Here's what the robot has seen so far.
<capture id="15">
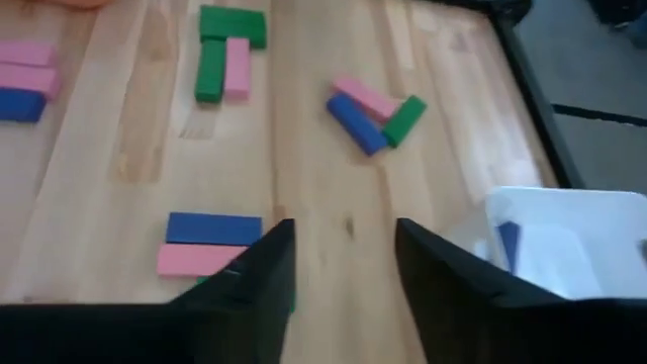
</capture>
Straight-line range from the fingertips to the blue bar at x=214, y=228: 7.3 inches.
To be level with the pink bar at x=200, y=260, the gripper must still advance 4.7 inches.
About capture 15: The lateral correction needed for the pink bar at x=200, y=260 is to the left.
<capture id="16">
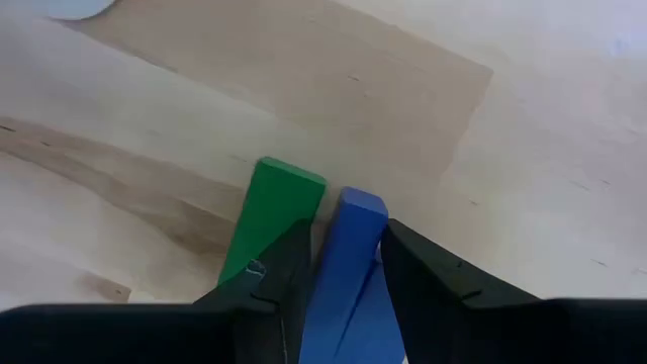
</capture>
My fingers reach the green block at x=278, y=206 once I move 1.0 inches to the left, 0.3 inches up and 0.3 inches forward.
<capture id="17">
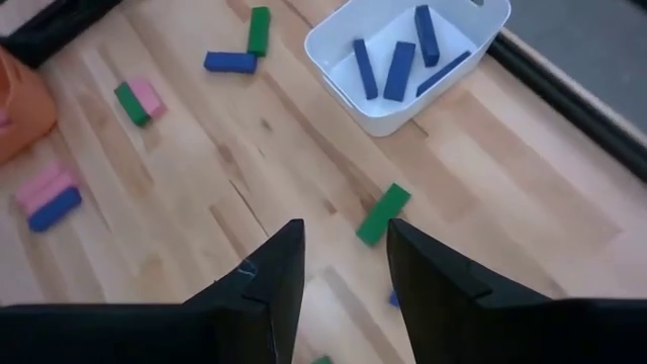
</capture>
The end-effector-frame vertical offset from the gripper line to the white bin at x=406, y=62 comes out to 1.9 inches up.
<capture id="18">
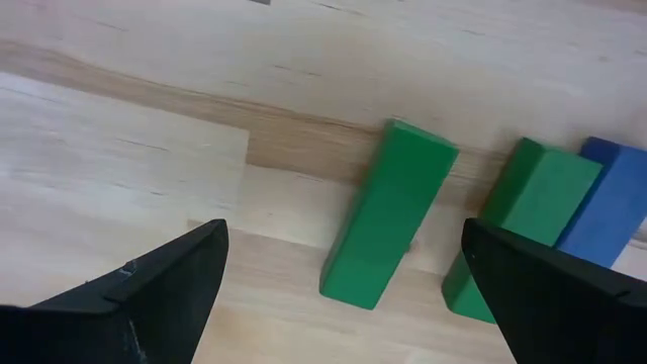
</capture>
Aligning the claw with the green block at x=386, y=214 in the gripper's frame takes 0.5 inches to the right and 0.0 inches up.
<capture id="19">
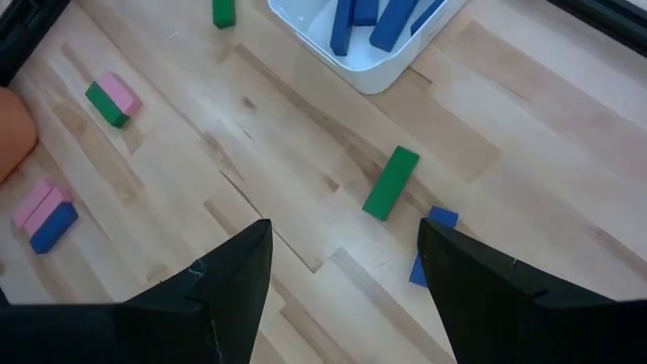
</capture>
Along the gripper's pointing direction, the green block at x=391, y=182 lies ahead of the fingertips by 8.2 inches.
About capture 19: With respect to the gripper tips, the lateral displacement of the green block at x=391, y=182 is 2.3 inches to the right.
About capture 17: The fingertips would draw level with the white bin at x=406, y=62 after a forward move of 13.4 inches.
